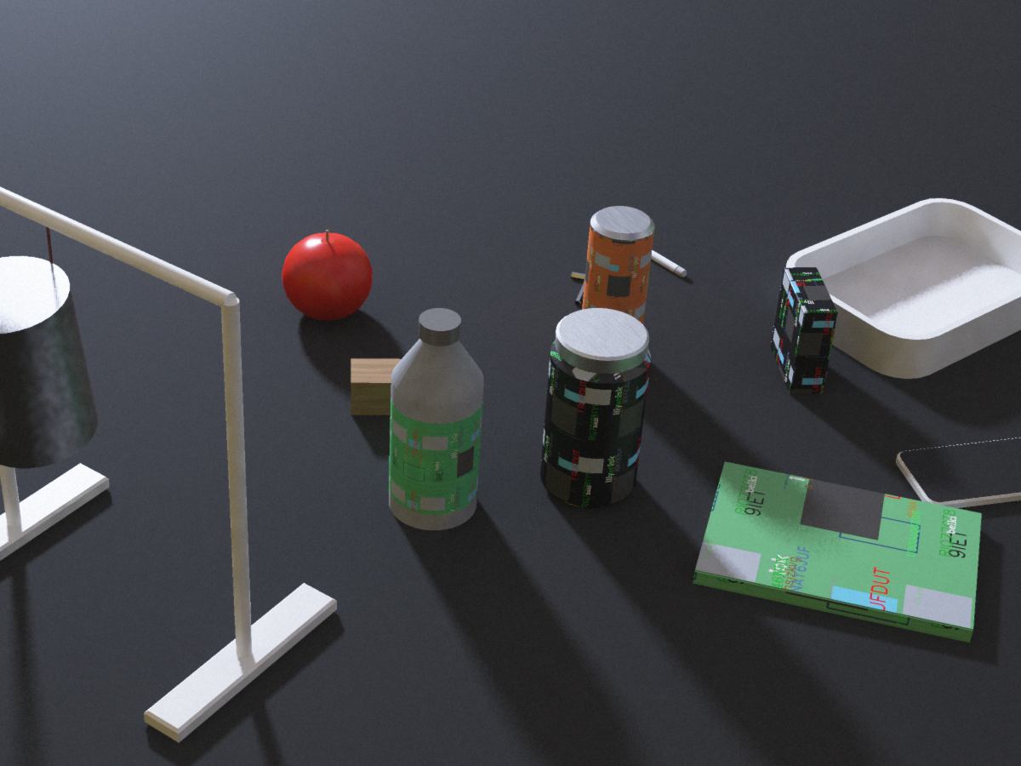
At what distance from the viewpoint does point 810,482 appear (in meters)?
1.388

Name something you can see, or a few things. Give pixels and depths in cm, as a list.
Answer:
- box [803,330]: 146.8 cm
- tray [921,286]: 165.6 cm

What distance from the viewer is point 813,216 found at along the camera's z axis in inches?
69.28

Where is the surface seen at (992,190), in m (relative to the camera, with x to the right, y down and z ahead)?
(0.494, -0.197, 1.826)

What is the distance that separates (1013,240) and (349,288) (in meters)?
0.633

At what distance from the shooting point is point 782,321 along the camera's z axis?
4.996 feet

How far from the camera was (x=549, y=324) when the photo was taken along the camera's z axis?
157.3 cm

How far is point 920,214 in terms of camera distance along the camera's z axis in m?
1.711

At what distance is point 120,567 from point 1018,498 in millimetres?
691

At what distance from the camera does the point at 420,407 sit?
4.168 feet

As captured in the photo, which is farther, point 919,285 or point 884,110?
point 884,110

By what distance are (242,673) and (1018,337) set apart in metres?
0.794

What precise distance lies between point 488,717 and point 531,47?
1061mm

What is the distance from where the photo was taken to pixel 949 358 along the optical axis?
155.0cm

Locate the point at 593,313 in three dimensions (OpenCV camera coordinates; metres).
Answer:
(0.062, -0.052, 1.330)

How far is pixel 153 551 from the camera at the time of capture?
4.254ft

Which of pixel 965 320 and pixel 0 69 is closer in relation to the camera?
pixel 965 320
